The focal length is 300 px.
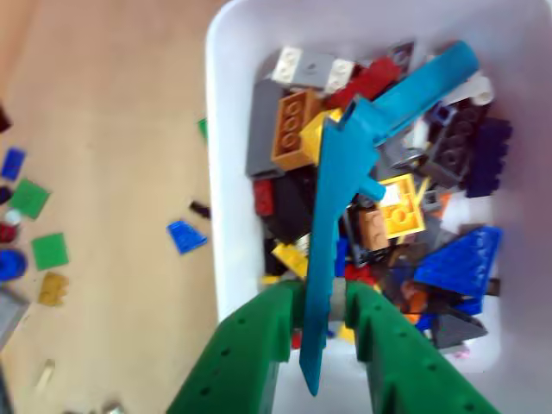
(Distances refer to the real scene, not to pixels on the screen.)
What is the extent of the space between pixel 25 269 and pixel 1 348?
8.7 cm

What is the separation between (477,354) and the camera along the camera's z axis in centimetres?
22.7

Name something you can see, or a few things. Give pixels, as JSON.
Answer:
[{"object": "bin", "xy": [228, 172]}]

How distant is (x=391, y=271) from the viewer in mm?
211

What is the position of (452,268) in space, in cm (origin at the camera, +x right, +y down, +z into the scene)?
(12.4, 4.0, 20.9)

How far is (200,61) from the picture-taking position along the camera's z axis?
0.282 m

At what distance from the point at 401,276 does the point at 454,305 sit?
4.4cm

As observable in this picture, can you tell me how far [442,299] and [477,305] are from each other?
0.079 feet

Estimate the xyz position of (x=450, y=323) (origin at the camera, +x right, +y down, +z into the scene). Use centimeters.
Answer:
(12.3, 7.8, 21.0)

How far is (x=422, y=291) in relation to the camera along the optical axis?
0.214m

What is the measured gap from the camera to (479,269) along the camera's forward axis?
209mm

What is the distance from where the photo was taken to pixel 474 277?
0.209m

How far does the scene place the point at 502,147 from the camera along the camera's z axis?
203 millimetres

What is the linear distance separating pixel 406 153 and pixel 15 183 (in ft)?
1.173

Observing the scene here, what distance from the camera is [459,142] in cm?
20.0
